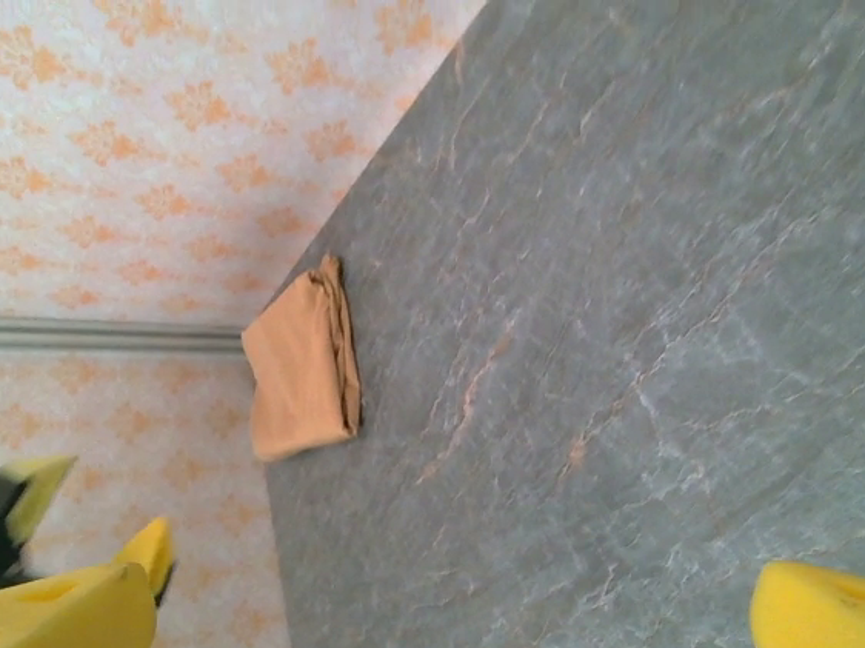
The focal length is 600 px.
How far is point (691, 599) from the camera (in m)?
0.32
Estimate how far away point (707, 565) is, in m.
0.31
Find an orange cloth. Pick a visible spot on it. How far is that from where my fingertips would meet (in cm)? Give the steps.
Where the fingertips would meet: at (452, 590), depth ≈ 9.3 cm
Orange cloth: at (297, 345), depth ≈ 64.7 cm
Forward = object depth - fingertip depth = 64.7 - 9.3 = 55.4 cm
Right of the fingertips ≈ -16.4 cm
Down from the fingertips ≈ -5.5 cm
Straight-line distance = √(forward² + right² + down²) = √(55.4² + (-16.4)² + (-5.5)²) = 58.0 cm
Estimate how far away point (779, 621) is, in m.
0.09
